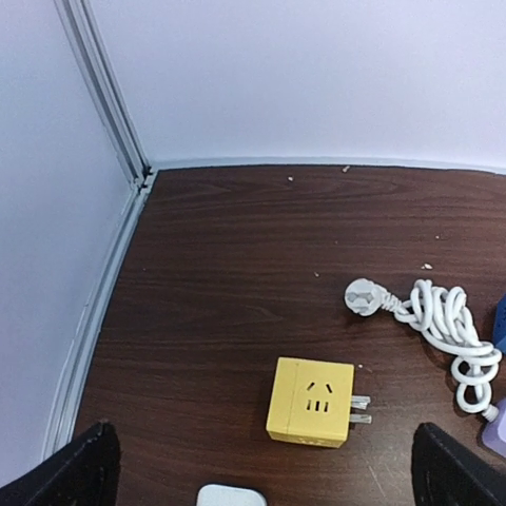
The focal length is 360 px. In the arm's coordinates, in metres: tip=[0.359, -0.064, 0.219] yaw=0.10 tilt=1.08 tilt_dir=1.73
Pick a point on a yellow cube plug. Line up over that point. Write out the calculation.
Yellow cube plug: at (311, 402)
Going straight down, the gripper lands at: (290, 479)
Error right in the picture ≈ 0.018 m
Error up in the picture ≈ 0.053 m
Picture right, in the arm's axes = (cos(yaw), sin(yaw)) = (cos(0.10), sin(0.10)) = (0.995, 0.100)
Picture up, in the arm's axes = (-sin(yaw), cos(yaw)) = (-0.100, 0.995)
Move = error right × picture right + error up × picture up = 0.018 × (0.995, 0.100) + 0.053 × (-0.100, 0.995) = (0.013, 0.055) m
Target = tip + move = (0.359, -0.064) + (0.013, 0.055) = (0.372, -0.009) m
Distance to move = √(0.013² + 0.055²) = 0.057 m
Lined up before moving (within 0.02 m)? 0.057 ≥ 0.02, so no
